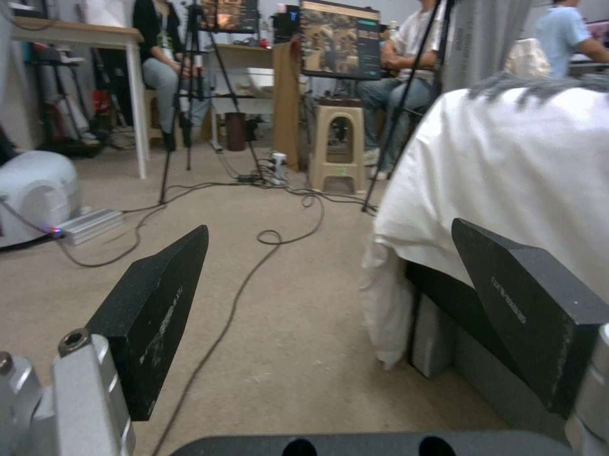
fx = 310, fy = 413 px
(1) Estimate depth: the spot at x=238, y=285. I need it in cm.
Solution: 106.6
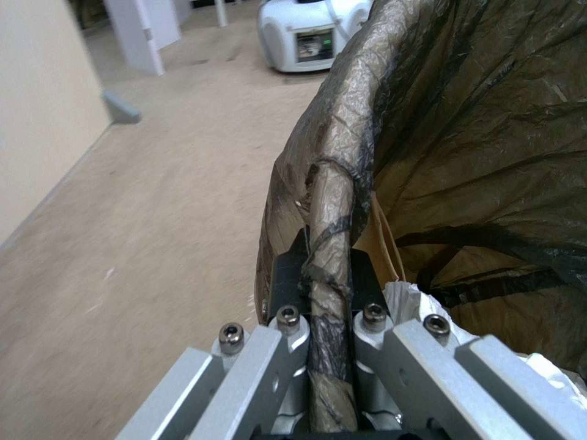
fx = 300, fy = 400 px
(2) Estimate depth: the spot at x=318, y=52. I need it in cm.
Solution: 127.4
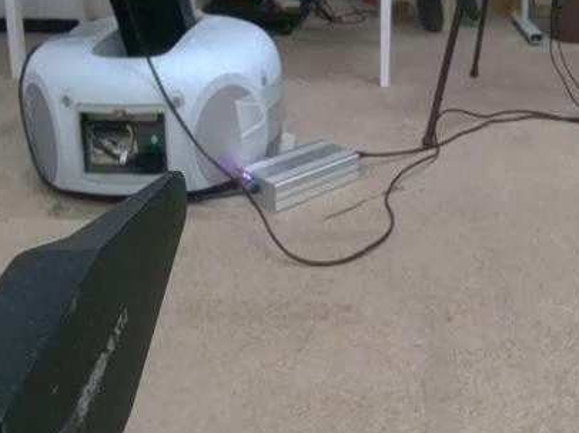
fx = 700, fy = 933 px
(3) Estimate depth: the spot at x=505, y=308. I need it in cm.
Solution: 105.5
